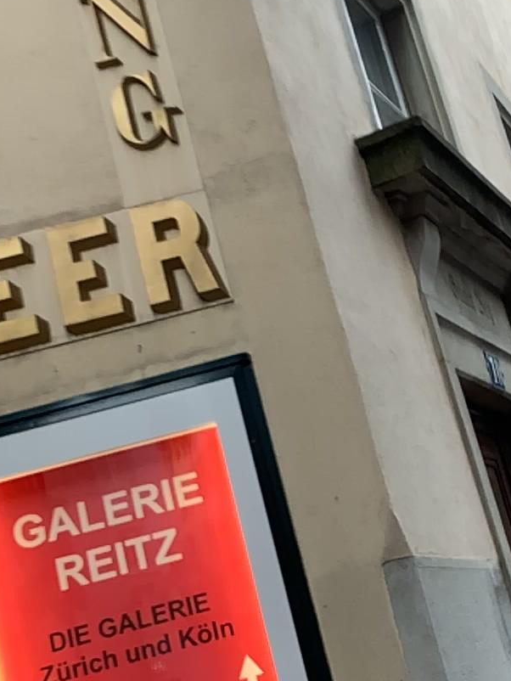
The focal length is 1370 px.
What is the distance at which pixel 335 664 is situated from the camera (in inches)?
150

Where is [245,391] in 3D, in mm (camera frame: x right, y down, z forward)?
(-27, 148, 4035)

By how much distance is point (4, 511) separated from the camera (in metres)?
4.07

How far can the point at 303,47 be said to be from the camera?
4881mm

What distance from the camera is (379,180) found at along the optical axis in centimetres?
487

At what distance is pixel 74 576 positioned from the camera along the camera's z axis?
4031 mm

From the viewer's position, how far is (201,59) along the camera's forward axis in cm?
435

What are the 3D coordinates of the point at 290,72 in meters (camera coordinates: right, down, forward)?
(0.12, -0.92, 4.66)

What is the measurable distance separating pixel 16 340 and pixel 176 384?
1.65 feet

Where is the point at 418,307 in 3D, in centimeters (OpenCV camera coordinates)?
(59, -12, 490)

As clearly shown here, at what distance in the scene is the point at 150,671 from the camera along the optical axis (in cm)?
394

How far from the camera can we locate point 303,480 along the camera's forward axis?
395 cm

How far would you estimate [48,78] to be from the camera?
4.38 metres
